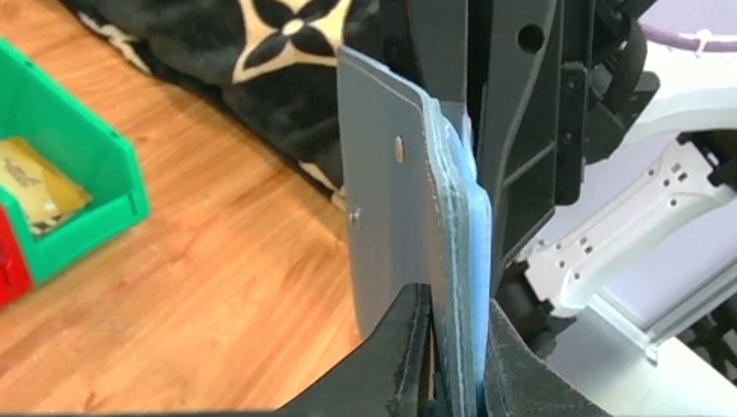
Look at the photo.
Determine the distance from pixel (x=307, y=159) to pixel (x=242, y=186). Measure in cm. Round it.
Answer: 8 cm
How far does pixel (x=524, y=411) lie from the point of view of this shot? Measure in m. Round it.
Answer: 0.08 m
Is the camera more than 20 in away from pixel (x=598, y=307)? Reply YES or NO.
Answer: YES
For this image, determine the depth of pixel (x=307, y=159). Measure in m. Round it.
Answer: 0.75 m
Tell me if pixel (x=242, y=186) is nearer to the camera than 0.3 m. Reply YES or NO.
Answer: NO
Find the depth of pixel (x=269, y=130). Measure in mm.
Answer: 755 mm
